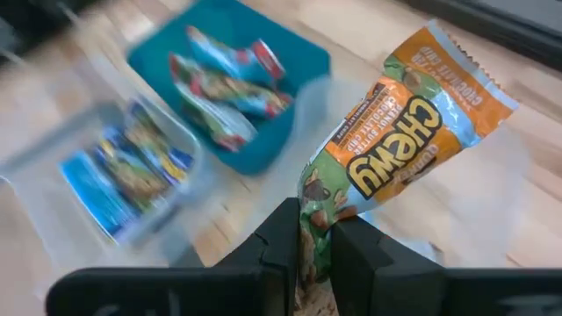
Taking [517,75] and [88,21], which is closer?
[517,75]

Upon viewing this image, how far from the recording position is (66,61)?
1.388 ft

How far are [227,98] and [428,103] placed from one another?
235 millimetres

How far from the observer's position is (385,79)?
0.279 ft

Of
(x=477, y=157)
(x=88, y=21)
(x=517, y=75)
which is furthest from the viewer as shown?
(x=88, y=21)

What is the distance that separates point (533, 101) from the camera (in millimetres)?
255

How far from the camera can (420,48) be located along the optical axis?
8.3 cm

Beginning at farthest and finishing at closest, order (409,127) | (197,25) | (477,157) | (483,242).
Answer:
(197,25)
(477,157)
(483,242)
(409,127)

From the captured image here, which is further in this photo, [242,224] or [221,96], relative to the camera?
[221,96]

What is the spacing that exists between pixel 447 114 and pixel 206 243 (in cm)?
22.5

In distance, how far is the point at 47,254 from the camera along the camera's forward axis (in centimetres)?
28.1

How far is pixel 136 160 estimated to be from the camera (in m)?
0.278

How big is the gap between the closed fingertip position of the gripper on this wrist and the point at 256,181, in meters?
0.166

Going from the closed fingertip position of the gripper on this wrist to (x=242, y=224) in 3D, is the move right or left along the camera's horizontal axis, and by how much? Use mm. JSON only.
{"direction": "left", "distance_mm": 45}

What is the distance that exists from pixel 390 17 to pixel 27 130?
480mm

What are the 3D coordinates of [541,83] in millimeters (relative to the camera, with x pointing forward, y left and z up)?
(260, -238, 69)

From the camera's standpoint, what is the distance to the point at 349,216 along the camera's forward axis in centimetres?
8.9

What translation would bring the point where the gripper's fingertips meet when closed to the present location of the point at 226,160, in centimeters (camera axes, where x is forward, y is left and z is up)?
(11.6, 5.4, 1.8)

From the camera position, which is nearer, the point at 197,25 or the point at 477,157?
the point at 477,157

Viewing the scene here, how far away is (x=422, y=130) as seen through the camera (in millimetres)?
81

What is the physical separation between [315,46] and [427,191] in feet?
0.508

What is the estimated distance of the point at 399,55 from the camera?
0.085 metres

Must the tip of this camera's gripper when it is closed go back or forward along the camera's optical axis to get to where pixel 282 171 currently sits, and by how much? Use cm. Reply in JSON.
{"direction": "forward", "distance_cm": 16.2}

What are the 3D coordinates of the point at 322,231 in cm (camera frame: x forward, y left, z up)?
(8.5, -1.2, -2.1)

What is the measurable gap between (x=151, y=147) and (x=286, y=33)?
0.173 metres

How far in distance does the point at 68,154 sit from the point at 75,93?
99 mm

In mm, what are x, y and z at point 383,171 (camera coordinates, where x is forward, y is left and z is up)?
(83, -29, -4)
